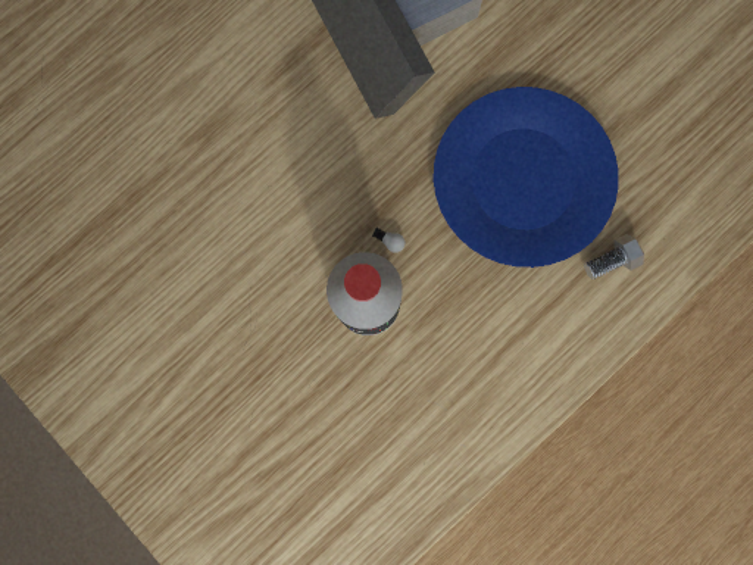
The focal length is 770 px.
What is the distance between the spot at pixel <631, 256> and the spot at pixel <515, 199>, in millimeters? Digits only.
133
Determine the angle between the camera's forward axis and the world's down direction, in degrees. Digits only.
7
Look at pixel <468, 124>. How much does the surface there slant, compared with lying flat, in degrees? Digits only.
15
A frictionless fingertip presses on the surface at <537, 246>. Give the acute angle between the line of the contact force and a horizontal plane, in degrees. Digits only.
74
